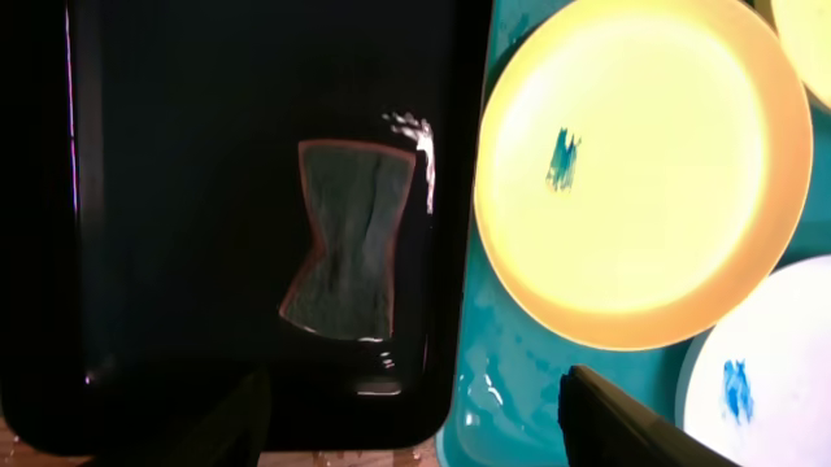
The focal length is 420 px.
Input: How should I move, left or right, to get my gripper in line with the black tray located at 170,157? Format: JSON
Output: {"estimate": "left"}
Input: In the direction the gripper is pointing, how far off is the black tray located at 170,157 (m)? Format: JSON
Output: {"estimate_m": 0.122}
